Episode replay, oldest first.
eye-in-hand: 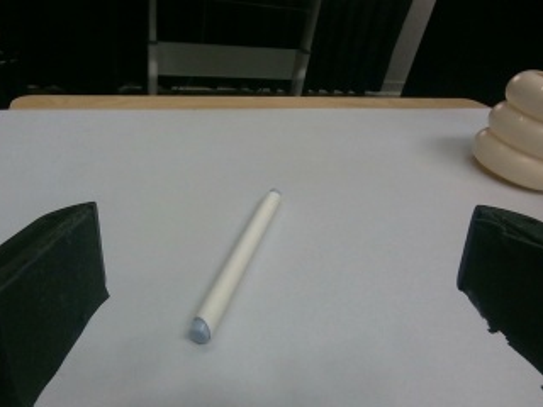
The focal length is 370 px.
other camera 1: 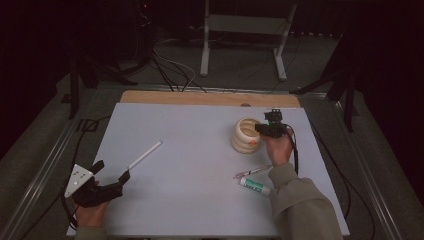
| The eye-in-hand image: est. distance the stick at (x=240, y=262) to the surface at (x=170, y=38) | 1.840 m. |
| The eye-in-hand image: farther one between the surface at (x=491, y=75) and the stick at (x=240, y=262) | The surface at (x=491, y=75). |
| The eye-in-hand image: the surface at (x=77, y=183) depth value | 0.275 m. |
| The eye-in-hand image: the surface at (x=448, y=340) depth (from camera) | 0.217 m. |
